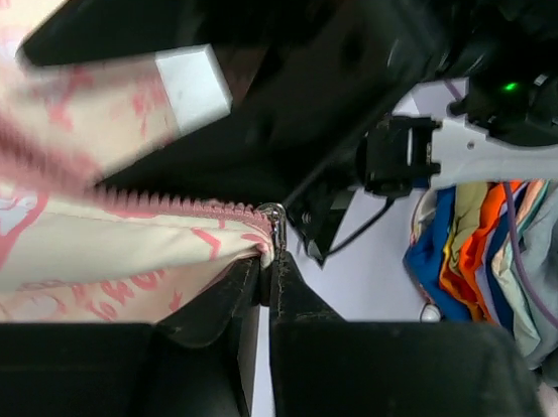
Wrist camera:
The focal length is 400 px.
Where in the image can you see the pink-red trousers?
not found

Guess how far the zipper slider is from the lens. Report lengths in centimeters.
15.1

